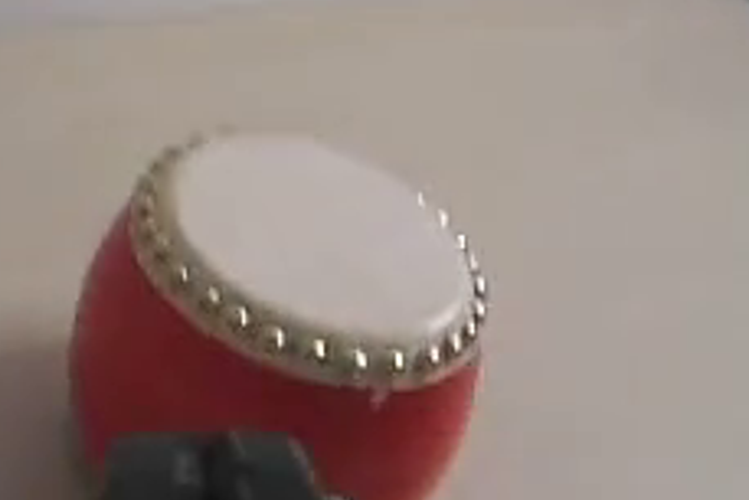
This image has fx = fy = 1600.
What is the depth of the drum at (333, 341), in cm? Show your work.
Actual span ≈ 13.2 cm
Edge pixels: (90, 273), (480, 383)
Span in the image = √((480 - 90)² + (383 - 273)²) = 405 px
Depth = focal length · actual span / span in the image = 1600 · 13.2 / 405 = 52.1 cm
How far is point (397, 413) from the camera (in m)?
0.493
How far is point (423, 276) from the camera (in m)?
0.529
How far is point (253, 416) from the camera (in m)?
0.482
